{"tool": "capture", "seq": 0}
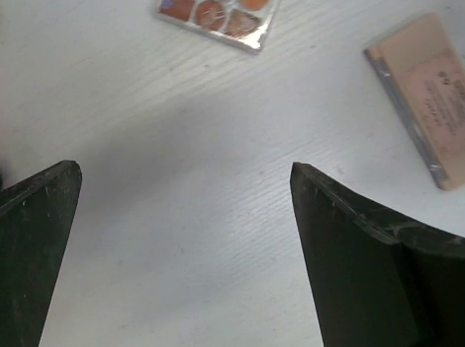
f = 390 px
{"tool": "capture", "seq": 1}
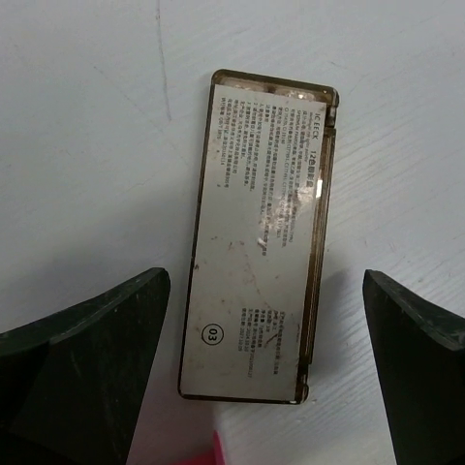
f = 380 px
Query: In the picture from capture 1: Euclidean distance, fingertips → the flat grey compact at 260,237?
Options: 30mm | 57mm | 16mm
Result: 16mm
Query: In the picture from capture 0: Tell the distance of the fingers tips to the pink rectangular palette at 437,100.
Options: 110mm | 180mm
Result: 180mm
